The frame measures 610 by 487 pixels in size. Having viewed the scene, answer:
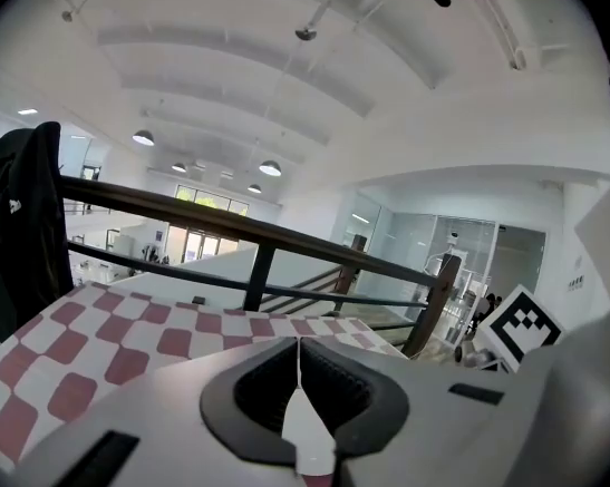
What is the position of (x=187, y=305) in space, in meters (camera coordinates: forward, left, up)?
(0.392, 0.329, -0.172)

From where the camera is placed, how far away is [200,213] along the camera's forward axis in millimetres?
450

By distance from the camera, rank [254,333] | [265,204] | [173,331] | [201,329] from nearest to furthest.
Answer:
[173,331]
[201,329]
[254,333]
[265,204]

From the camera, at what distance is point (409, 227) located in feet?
11.558

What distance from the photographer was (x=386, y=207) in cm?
390.6

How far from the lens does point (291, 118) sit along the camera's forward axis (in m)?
3.545

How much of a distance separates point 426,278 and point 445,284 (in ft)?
1.407

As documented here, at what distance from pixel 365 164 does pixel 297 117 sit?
2140 millimetres

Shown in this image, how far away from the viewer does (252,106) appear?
128.96 inches

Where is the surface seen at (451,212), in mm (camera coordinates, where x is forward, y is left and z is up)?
(2611, -2734, 628)

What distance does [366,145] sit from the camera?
2.710m

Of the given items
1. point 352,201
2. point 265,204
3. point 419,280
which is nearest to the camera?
point 419,280

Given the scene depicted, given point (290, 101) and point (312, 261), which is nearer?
point (312, 261)

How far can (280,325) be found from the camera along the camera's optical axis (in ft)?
1.515

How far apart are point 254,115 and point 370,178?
3.130 m

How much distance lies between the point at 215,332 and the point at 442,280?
161.7cm

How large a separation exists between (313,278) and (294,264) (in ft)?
1.003

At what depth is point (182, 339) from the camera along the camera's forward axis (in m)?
0.272

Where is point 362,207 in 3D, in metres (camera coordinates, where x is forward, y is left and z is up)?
(3.796, -1.344, 0.838)

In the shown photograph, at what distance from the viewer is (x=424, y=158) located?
5.500 feet

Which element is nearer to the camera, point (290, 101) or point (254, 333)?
point (254, 333)

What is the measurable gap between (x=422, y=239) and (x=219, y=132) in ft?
19.710
